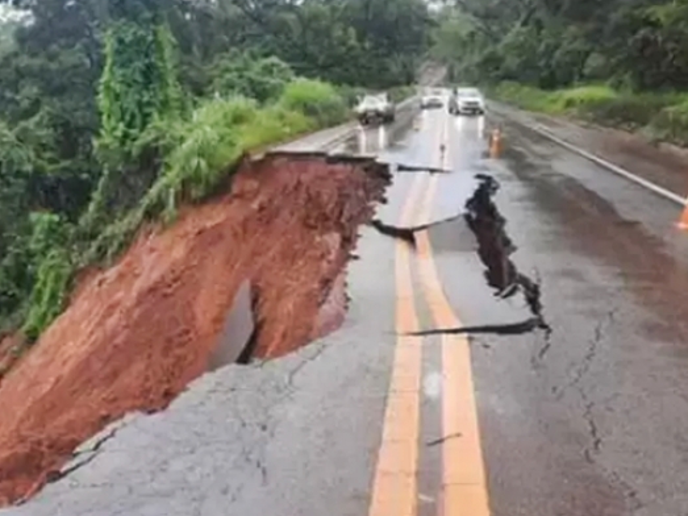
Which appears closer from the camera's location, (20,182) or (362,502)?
(362,502)

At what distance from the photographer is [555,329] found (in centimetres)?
578

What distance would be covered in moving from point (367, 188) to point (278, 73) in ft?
77.6

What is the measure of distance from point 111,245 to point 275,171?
4.00m

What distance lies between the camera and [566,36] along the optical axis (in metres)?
46.2

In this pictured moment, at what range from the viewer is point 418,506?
327cm

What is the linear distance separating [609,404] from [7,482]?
2.91 m

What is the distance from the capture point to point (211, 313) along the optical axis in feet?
32.1

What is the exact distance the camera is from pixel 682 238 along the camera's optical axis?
9401mm

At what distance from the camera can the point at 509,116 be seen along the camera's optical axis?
42.3 metres

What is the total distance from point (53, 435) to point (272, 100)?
2470cm

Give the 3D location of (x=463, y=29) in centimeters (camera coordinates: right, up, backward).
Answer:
(1076, 2056, -8058)

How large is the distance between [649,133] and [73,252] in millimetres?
16671

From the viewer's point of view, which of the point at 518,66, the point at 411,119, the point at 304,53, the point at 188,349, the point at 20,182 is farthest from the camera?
the point at 518,66

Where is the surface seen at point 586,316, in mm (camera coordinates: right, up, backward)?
(1653, -401, -6133)

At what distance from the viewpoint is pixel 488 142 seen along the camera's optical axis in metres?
23.4

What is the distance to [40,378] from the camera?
12330mm

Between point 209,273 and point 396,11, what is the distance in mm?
52552

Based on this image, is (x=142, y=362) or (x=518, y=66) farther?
(x=518, y=66)

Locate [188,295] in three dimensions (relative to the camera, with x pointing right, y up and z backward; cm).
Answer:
(-188, -45, -1065)

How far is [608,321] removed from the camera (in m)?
6.01

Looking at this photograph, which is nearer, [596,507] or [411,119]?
[596,507]

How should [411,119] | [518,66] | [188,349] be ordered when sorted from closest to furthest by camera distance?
[188,349], [411,119], [518,66]
